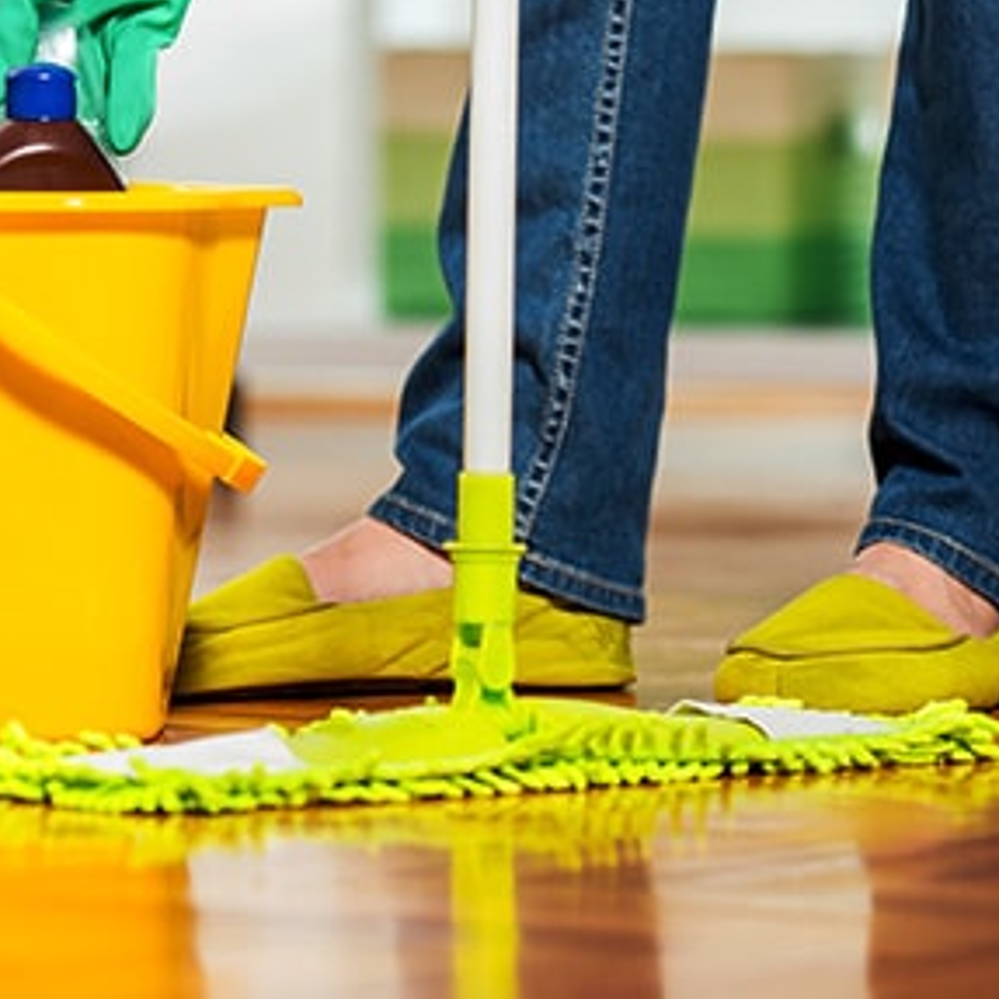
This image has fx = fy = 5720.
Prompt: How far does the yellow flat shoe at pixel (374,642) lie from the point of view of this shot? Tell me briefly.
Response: Somewhere near 8.9 ft.

